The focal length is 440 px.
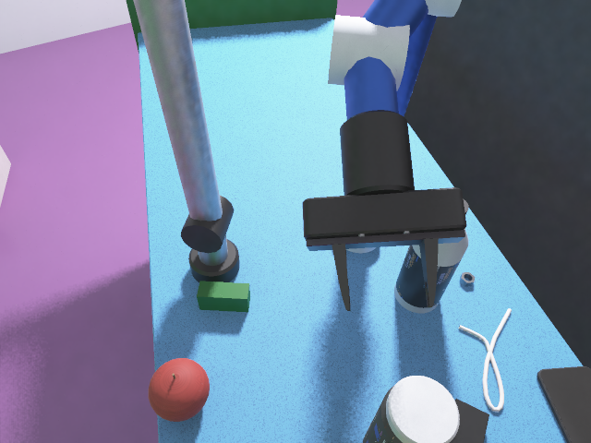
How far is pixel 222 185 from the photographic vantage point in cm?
80.0

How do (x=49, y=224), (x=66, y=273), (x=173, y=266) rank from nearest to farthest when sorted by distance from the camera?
1. (x=173, y=266)
2. (x=66, y=273)
3. (x=49, y=224)

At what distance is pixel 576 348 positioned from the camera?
88.3 cm

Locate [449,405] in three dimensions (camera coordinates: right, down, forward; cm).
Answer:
(13.9, 16.7, 39.7)

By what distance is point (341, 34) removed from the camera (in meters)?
0.37

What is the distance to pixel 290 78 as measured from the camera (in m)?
1.06

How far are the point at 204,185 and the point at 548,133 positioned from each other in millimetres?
707

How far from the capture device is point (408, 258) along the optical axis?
588mm

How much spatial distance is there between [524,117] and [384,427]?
2.520ft

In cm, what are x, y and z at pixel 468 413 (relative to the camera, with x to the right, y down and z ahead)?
(20.6, 22.9, 52.1)

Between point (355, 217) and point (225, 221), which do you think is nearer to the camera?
point (355, 217)

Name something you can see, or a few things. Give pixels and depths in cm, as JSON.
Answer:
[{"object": "block", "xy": [223, 296], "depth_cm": 60.3}]

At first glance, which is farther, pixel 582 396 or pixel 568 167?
pixel 568 167

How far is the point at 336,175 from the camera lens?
2.723ft

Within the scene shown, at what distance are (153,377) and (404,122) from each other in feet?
1.29

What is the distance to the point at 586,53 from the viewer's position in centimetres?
75.1

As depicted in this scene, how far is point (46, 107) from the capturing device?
254.2cm

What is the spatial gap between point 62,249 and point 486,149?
1.69m
